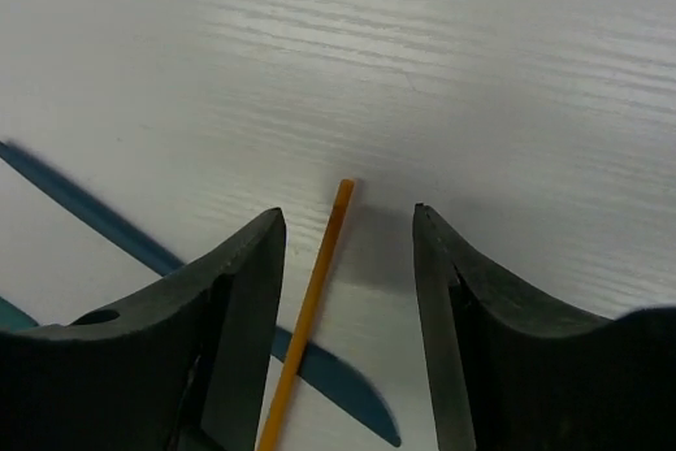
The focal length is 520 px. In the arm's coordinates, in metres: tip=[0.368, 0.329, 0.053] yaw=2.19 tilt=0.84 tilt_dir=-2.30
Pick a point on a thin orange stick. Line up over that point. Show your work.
Thin orange stick: at (287, 381)
Where the gripper would land: (366, 206)
Error right in the picture: about -0.029 m
Error up in the picture: about -0.063 m
Picture right, in the arm's axes = (cos(yaw), sin(yaw)) = (cos(2.19), sin(2.19)) = (-0.580, 0.814)
Picture up, in the arm's axes = (-sin(yaw), cos(yaw)) = (-0.814, -0.580)
Move = error right * picture right + error up * picture up = -0.029 * (-0.580, 0.814) + (-0.063) * (-0.814, -0.580) = (0.068, 0.013) m
New position = tip + move = (0.368, 0.329) + (0.068, 0.013) = (0.436, 0.342) m
Length of the move = sqrt(0.068^2 + 0.013^2) = 0.069 m
Lined up before moving (within 0.02 m)? 0.069 >= 0.02, so no
